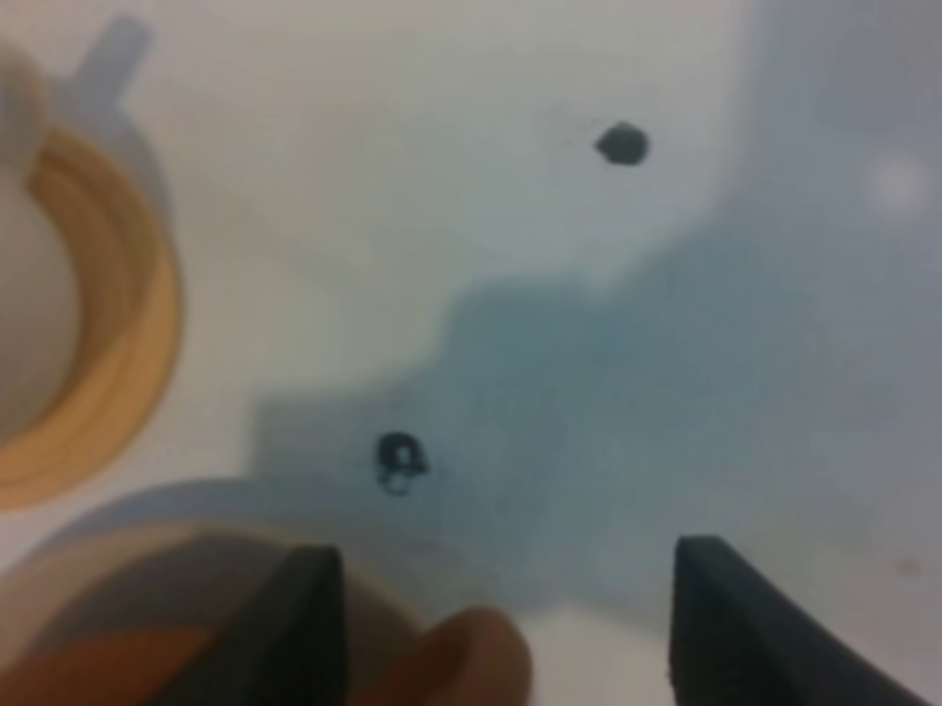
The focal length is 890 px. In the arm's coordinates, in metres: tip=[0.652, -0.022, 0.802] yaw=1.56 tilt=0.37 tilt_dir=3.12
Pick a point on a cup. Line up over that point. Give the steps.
Cup: at (40, 308)
Spot straight below the gripper: (478, 514)
Error right in the picture: about -0.068 m
Error up in the picture: about 0.036 m
Picture right, in the arm's axes = (cos(yaw), sin(yaw)) = (cos(1.56), sin(1.56)) = (0.011, 1.000)
Picture up, in the arm's axes = (-sin(yaw), cos(yaw)) = (-1.000, 0.011)
Move = error right * picture right + error up * picture up = -0.068 * (0.011, 1.000) + 0.036 * (-1.000, 0.011) = (-0.037, -0.068) m
New position = tip + move = (0.652, -0.022) + (-0.037, -0.068) = (0.615, -0.090) m
Length of the move = sqrt((-0.037)^2 + (-0.068)^2) = 0.077 m
Lined up already (within 0.02 m)? 0.077 >= 0.02, so no
